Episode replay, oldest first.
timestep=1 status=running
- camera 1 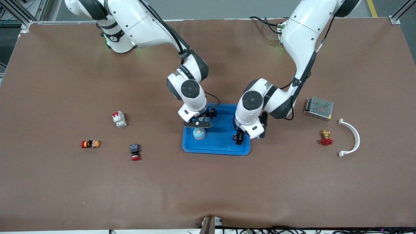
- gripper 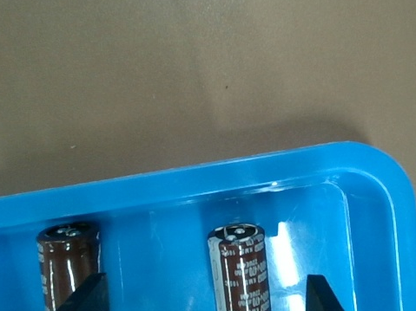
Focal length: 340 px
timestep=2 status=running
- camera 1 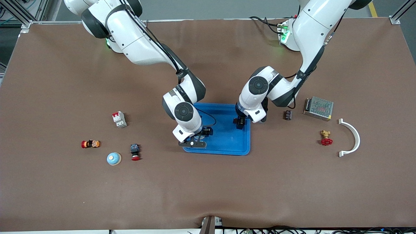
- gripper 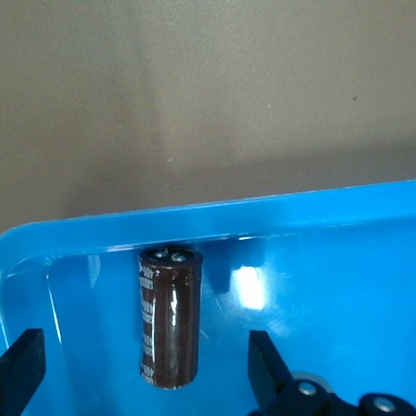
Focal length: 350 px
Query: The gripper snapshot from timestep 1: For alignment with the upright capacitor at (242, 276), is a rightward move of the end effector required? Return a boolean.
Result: True
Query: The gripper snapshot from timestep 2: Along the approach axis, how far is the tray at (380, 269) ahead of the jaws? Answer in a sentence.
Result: The approach-axis offset between the TCP and the tray at (380, 269) is 1.5 cm.
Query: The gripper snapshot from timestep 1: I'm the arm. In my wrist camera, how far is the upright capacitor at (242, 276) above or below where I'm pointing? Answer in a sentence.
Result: According to the wrist camera, the upright capacitor at (242, 276) sits relative to the claw's center line at 0.8 cm up.
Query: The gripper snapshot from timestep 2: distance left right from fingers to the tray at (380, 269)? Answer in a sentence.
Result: The side offset from the fingertips to the tray at (380, 269) works out to 11.9 cm to the right.
